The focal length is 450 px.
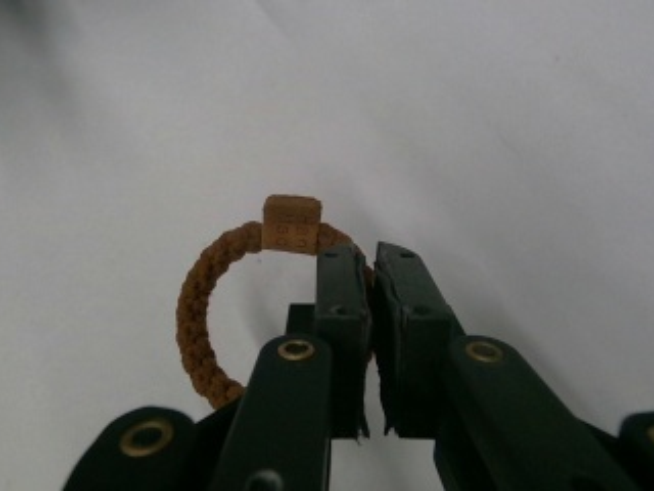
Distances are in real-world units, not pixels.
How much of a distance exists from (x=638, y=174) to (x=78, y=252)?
197mm

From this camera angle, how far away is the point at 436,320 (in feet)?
0.232

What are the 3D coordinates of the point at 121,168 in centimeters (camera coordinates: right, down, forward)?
(-8.4, -3.1, 17.9)

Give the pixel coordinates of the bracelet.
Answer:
(203,293)

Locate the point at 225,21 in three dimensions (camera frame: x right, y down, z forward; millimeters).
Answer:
(-45, -99, 195)

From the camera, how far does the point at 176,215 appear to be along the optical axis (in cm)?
16.6

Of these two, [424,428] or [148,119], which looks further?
[148,119]

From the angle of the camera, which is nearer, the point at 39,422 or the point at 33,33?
the point at 39,422

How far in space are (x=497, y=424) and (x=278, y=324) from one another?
97mm

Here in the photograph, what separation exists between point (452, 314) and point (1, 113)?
23.0cm

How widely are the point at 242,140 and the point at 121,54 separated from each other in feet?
0.273

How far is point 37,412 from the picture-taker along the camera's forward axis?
0.496 feet

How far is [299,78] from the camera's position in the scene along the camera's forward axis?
0.177m

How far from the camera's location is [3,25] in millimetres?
225

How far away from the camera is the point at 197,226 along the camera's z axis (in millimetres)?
163

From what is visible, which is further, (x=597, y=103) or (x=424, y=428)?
(x=597, y=103)

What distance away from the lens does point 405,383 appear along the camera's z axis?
0.237 ft

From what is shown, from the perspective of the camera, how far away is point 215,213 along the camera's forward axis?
0.163 m
